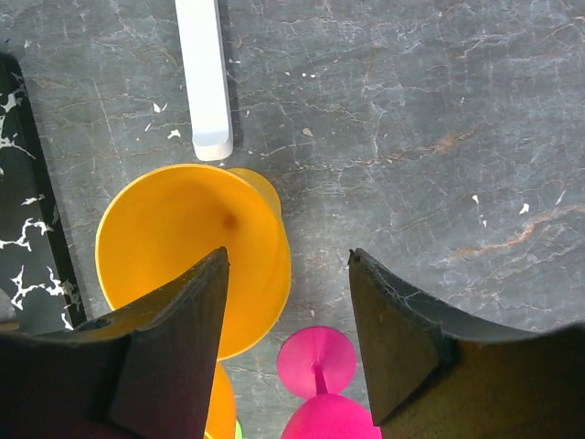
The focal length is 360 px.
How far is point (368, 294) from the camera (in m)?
0.111
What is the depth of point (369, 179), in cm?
31.0
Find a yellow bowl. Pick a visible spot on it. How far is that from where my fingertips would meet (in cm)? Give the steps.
Where the fingertips would meet: pixel (287, 261), depth ≈ 14.9 cm
Yellow bowl: pixel (179, 212), depth ≈ 19.8 cm
Forward = object depth - fingertip depth = 19.8 - 14.9 = 4.9 cm
Right of the fingertips ≈ -6.1 cm
Down from the fingertips ≈ -2.1 cm
Distance = sqrt(forward^2 + right^2 + down^2) = sqrt(4.9^2 + (-6.1)^2 + (-2.1)^2) = 8.1 cm
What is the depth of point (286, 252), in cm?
14.9
